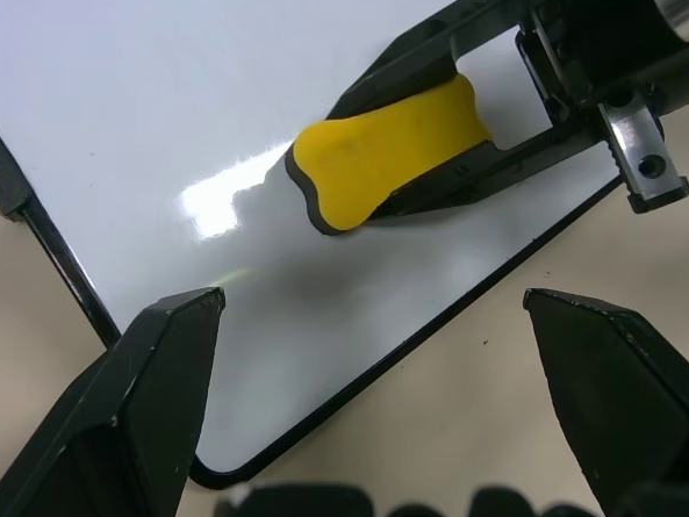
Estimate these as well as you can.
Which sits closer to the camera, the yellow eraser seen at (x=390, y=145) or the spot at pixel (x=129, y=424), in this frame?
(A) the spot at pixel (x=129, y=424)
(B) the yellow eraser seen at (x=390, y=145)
(A)
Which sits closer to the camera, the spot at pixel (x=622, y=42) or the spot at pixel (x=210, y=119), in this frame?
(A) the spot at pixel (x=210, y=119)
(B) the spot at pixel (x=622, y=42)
(B)
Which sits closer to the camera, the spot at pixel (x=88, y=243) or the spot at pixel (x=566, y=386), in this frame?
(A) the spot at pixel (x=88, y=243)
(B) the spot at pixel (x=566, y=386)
(B)
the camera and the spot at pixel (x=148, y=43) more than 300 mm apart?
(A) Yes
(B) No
(B)
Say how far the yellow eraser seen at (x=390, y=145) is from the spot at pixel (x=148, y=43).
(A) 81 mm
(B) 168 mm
(A)
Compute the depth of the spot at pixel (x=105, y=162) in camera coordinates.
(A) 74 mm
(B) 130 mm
(B)
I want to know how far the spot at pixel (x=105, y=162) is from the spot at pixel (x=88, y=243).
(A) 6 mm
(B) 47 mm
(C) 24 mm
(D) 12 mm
(C)
